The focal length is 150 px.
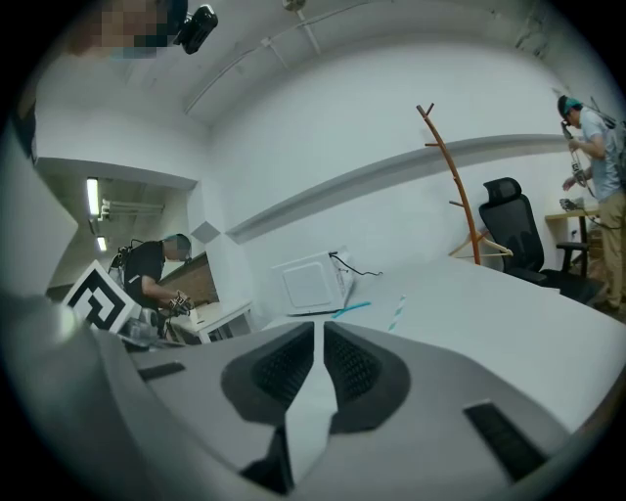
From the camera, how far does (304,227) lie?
1219 mm

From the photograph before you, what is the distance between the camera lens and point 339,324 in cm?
9.7

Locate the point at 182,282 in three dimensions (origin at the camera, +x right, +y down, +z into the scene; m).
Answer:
(-2.497, 0.612, 2.168)

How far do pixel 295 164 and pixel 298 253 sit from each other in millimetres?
726

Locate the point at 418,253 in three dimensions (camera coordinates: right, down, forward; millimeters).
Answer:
(718, 31, 919)

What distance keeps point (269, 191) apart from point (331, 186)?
50.7cm

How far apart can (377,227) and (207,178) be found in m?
1.767

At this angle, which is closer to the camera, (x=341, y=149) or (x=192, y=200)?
(x=341, y=149)

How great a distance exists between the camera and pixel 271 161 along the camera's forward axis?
111.9cm

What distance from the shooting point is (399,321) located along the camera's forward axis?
1.243ft

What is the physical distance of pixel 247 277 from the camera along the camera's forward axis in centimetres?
150.0

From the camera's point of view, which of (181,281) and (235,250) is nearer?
(235,250)

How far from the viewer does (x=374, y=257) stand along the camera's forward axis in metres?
1.036

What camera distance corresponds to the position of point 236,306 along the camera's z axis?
113.6 cm

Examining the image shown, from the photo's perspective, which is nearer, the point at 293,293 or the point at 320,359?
the point at 320,359

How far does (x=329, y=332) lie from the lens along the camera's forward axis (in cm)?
9.5

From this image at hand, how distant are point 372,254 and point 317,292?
0.623m

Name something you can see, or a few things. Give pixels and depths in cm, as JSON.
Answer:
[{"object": "straw", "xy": [397, 313], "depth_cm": 42.2}]
